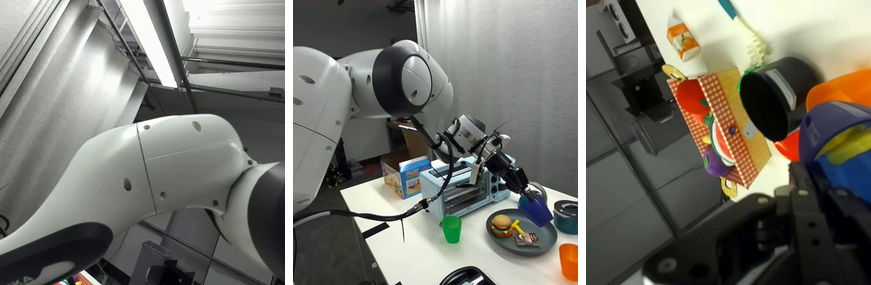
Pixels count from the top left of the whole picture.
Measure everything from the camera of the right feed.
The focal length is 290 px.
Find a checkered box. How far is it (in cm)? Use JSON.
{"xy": [738, 154], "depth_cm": 60.4}
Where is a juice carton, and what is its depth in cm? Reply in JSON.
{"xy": [683, 41], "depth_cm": 66.6}
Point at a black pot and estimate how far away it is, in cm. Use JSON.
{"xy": [804, 81], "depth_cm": 40.2}
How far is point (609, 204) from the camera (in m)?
2.71
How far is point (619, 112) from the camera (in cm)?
268.3
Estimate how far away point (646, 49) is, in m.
2.46
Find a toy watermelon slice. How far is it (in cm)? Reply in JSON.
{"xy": [722, 146], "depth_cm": 60.2}
